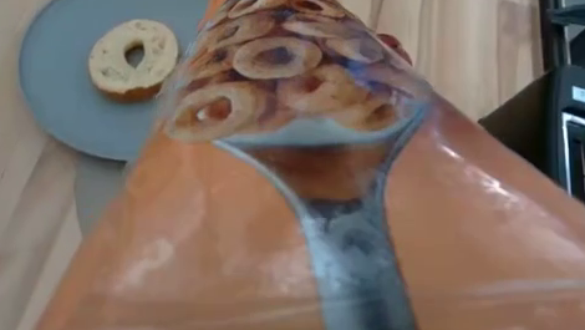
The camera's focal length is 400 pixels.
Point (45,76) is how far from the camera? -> 0.437 m
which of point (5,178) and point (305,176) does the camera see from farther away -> point (5,178)
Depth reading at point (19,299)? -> 0.349 m
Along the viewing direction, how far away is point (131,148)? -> 0.419 m
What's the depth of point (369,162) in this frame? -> 0.068 m
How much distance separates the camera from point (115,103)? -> 0.439 m
